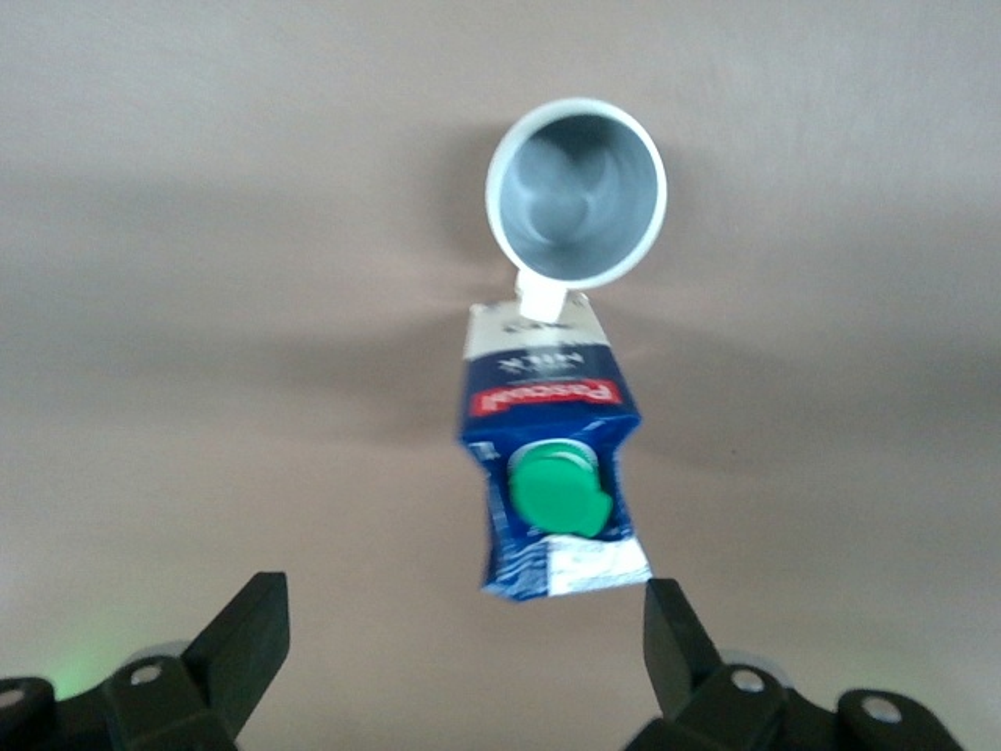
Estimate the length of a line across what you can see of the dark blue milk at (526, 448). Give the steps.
Physical size: about 5.9 cm
Edge pixels: (473, 455), (625, 436)
Apparent size = sqrt((625 - 473)^2 + (455 - 436)^2) = 153 px
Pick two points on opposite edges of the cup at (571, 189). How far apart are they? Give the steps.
Physical size: about 8.5 cm
Edge pixels: (511, 128), (641, 259)
Apparent size = sqrt((641 - 511)^2 + (259 - 128)^2) = 185 px
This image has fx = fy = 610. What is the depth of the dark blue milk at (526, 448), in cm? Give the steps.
Distance = focal length * physical size / apparent size = 610 * 5.9 / 153 = 23.5 cm
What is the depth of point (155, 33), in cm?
33.4
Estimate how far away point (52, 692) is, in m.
0.103
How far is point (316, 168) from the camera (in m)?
0.359
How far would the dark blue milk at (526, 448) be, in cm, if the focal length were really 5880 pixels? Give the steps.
Distance = focal length * physical size / apparent size = 5880 * 5.9 / 153 = 226.7 cm
